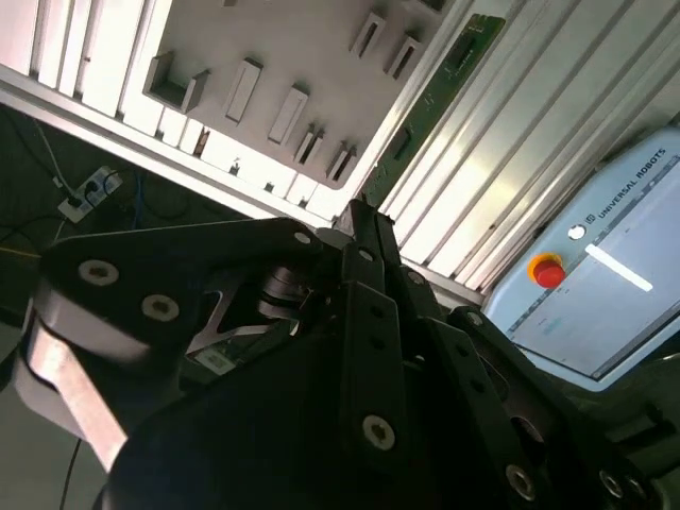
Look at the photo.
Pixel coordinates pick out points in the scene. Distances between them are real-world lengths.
From pixel (17,273), how far is pixel (87,241)? Use a full sentence.
The segment joining pixel (17,273) and pixel (87,241) has a length of 1.83 metres.

Farther one, pixel (665,206) or pixel (65,177)? Use a full sentence.
In terms of distance to the camera, between pixel (665,206) and pixel (65,177) the larger belongs to pixel (65,177).

Looking at this photo, what's the depth of pixel (17,273)? Tell me briefly.
The range from the camera to pixel (17,273) is 1.52 metres.

How far away from the viewer does pixel (441,269) sit? Use a full sentence.
Relative to the camera, pixel (441,269) sits at a depth of 0.50 metres.

So how far away from us is pixel (630,397) in this picture? Tell me briefly.
In camera coordinates, pixel (630,397) has a depth of 1.82 metres.

